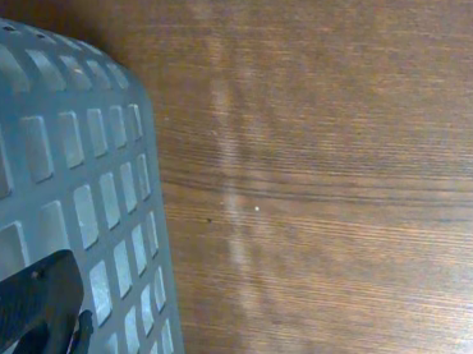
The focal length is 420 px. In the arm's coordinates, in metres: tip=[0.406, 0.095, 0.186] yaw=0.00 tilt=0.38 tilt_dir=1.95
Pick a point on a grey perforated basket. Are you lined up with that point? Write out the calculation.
Grey perforated basket: pixel (19, 156)
Going straight down, the gripper lands at: (331, 144)
Gap right in the image: about -0.106 m
Gap up in the image: about 0.015 m, ignoring height (the point only appears below the landing spot because of the viewpoint)
Image right, in the arm's axes = (cos(yaw), sin(yaw)) = (cos(0.00), sin(0.00)) = (1.000, 0.000)
Image up, in the arm's axes = (-sin(yaw), cos(yaw)) = (0.000, 1.000)
Move = gap right * image right + gap up * image up = -0.106 * (1.000, 0.000) + 0.015 * (0.000, 1.000) = (-0.106, 0.015) m
Goal = tip + move = (0.406, 0.095) + (-0.106, 0.015) = (0.300, 0.110) m
Distance to move = sqrt((-0.106)^2 + 0.015^2) = 0.107 m
Lined up (within 0.02 m)? 0.107 >= 0.02, so no
